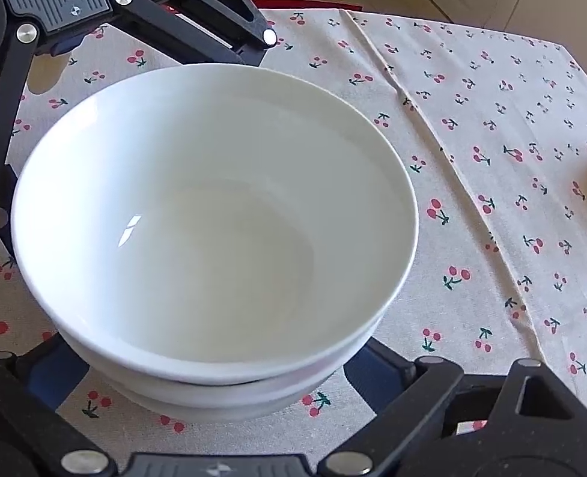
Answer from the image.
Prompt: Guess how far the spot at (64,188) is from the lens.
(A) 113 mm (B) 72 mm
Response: (A)

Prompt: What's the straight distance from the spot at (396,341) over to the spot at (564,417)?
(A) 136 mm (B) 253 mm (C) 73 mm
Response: (A)

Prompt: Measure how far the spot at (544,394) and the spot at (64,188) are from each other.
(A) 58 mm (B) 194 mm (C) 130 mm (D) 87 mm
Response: (C)

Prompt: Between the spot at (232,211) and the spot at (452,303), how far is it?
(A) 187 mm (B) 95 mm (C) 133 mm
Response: (C)

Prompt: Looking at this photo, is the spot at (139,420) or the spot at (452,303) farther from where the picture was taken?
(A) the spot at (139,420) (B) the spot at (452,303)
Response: (B)

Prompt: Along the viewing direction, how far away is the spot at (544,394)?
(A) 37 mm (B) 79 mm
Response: (B)

